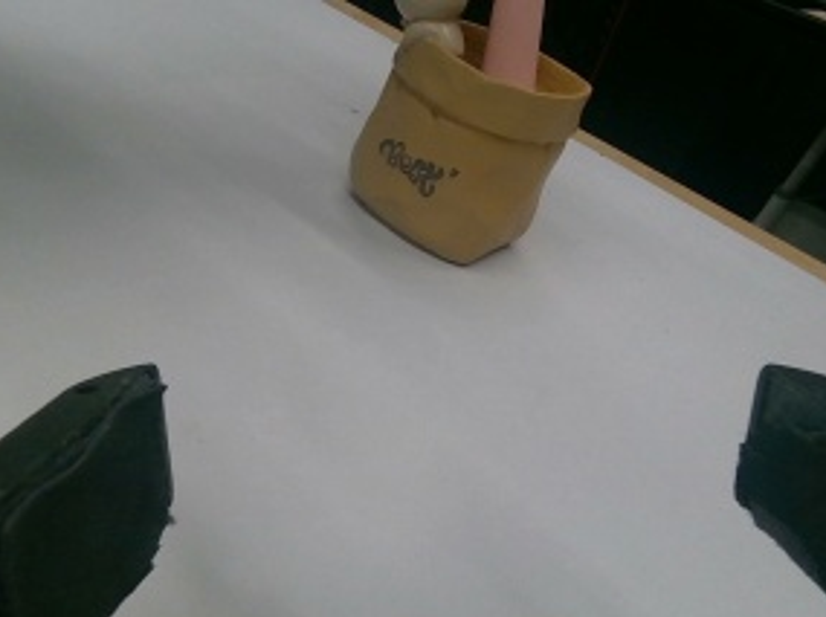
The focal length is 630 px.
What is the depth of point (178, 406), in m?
0.173
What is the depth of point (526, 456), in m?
0.195
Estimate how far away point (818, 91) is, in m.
1.374
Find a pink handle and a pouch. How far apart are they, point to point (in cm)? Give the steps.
Pink handle: at (517, 62), depth ≈ 25.6 cm
Pouch: at (459, 143), depth ≈ 23.8 cm
Difference across the image ≈ 4.7 cm
Depth difference = 25.6 − 23.8 = 1.8 cm
Straight-line distance = √(difference across the image² + depth difference²) = √(4.7² + 1.8²) = 5.0 cm
